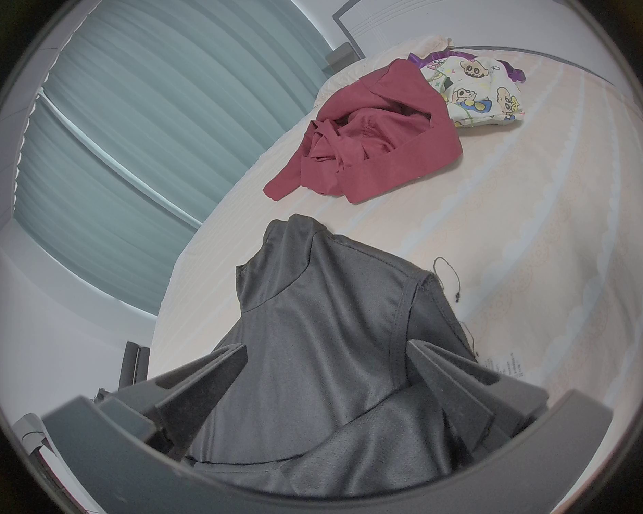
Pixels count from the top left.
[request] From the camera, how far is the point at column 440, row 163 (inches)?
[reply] 6.1 inches
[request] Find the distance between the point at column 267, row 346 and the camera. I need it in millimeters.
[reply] 194 millimeters
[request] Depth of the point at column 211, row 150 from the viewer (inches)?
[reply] 42.1 inches
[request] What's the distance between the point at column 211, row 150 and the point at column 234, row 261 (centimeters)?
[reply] 122.0 centimeters
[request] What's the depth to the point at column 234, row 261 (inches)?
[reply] 15.3 inches
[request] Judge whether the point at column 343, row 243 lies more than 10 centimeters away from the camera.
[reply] Yep
